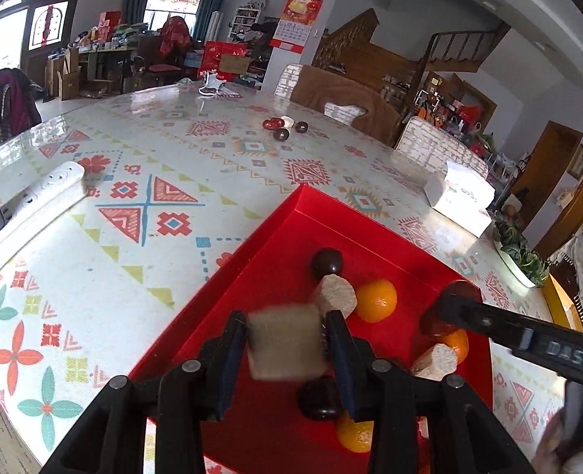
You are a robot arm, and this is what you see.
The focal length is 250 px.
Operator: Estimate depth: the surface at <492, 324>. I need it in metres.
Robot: Relative to the camera, the surface at <492, 324> sits at a depth of 0.104 m.
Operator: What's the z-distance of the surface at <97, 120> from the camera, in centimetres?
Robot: The surface at <97, 120> sits 32.2 cm from the camera.
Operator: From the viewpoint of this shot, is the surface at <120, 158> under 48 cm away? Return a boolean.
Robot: true
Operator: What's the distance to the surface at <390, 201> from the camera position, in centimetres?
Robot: The surface at <390, 201> has a depth from the camera of 38.3 cm.
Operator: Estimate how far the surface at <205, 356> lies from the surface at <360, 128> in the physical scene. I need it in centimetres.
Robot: The real-world distance between the surface at <360, 128> and the surface at <205, 356> is approximately 93.2 cm.
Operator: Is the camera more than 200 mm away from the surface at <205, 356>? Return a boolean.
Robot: false
